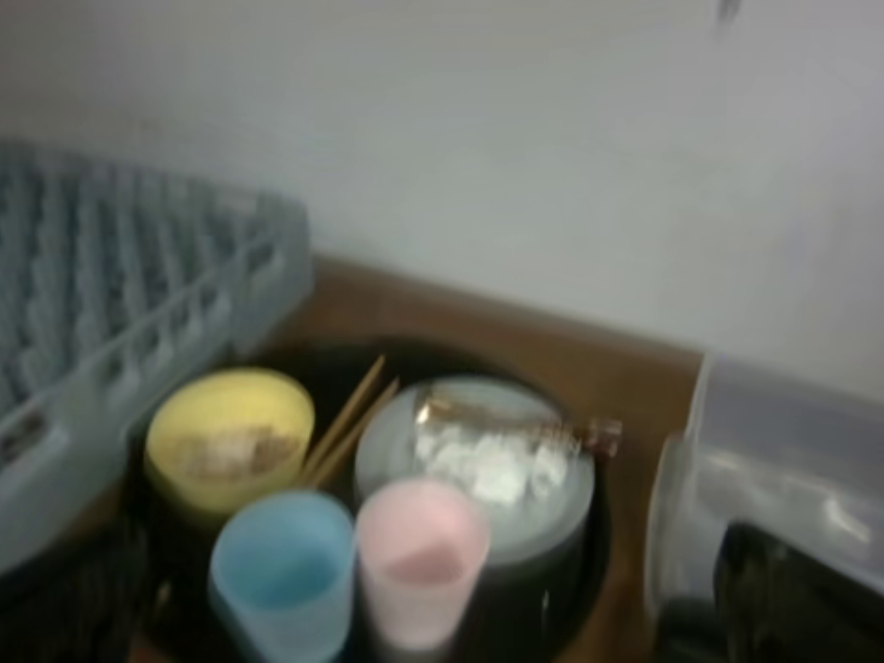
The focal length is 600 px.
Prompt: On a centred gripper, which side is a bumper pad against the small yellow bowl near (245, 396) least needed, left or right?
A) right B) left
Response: A)

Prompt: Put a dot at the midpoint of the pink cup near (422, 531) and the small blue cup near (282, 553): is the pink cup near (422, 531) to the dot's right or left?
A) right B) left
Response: A)

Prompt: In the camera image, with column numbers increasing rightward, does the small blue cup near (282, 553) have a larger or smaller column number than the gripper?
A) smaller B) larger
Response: A)

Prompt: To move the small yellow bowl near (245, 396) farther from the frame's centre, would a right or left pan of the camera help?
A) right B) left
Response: A)

